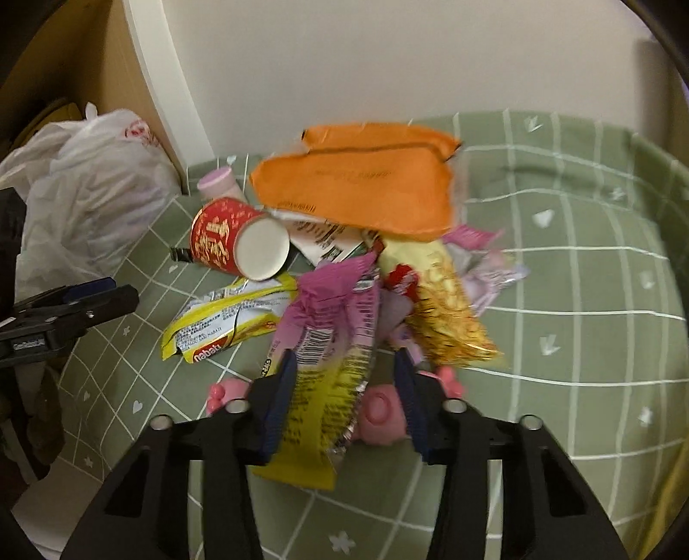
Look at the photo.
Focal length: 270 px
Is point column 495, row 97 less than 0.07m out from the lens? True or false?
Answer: false
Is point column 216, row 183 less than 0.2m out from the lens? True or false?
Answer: false
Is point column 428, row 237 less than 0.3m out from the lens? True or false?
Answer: true
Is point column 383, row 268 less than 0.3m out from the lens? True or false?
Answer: true
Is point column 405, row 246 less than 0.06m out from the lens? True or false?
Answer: false
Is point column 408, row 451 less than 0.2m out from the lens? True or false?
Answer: true
